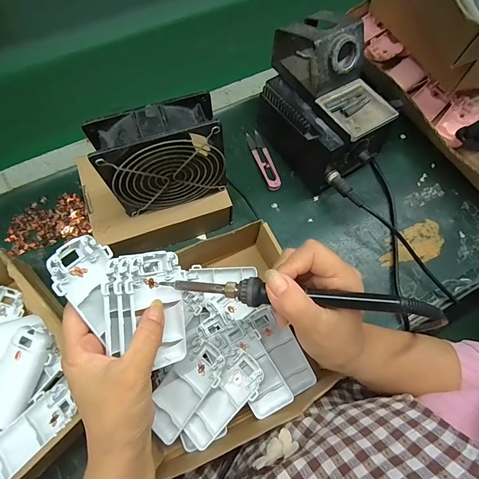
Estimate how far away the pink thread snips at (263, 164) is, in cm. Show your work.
Edge pixels: (248, 133), (275, 191)
Physical span ≈ 9.2 cm
Span in the image = √((275 - 248)² + (191 - 133)²) = 64 px
Focal length ≈ 340 px
Depth = focal length × physical span / span in the image = 340 × 9.2 / 64 = 48.9 cm
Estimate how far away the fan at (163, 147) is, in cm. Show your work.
Edge pixels: (89, 161), (221, 125)
Physical span ≈ 14.1 cm
Span in the image = √((221 - 89)² + (161 - 125)²) = 137 px
Depth = focal length × physical span / span in the image = 340 × 14.1 / 137 = 35.0 cm
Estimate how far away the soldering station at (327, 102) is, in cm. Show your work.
Edge pixels: (290, 25), (348, 175)
Physical span ≈ 20.4 cm
Span in the image = √((348 - 290)² + (175 - 25)²) = 161 px
Depth = focal length × physical span / span in the image = 340 × 20.4 / 161 = 43.1 cm
